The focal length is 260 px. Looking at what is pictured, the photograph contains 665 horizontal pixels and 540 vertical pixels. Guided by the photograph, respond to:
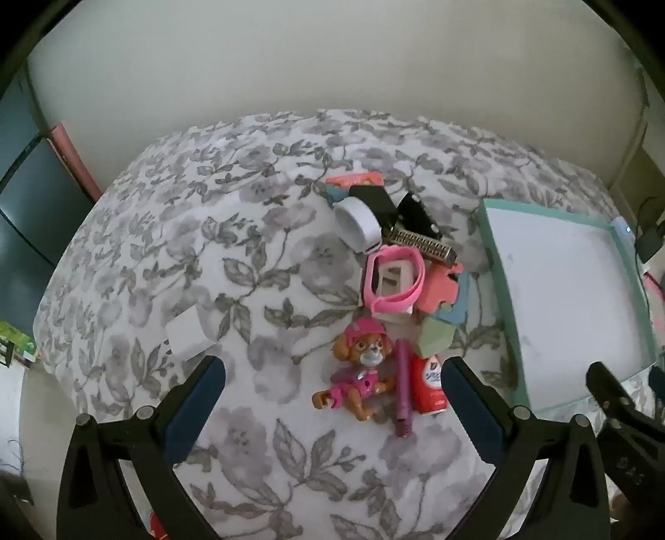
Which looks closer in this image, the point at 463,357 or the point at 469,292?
the point at 463,357

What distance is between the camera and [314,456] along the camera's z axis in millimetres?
174

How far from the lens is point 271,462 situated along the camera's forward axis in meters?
0.173

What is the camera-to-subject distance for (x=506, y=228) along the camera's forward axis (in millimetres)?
255

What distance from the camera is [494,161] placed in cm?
32.6

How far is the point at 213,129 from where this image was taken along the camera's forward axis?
501 mm

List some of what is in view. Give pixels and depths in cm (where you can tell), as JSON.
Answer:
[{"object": "pink wristband", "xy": [395, 282], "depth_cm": 21.4}, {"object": "purple pen", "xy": [402, 386], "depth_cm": 18.1}, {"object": "white band", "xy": [358, 224]}, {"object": "red bottle", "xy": [430, 384], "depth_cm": 17.6}]

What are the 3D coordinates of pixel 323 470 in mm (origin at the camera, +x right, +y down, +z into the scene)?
(-6, 149, 167)

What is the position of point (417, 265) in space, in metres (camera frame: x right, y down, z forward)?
(0.072, -0.017, 0.204)

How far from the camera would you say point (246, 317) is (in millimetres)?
242

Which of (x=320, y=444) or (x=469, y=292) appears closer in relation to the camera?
(x=320, y=444)

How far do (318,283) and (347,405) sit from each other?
119 mm

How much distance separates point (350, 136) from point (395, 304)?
334 mm

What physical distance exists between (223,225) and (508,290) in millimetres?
335

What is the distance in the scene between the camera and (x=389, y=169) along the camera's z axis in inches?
12.85

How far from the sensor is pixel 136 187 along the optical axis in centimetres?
43.1

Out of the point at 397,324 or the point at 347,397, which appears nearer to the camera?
the point at 347,397

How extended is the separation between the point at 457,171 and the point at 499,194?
0.070 metres
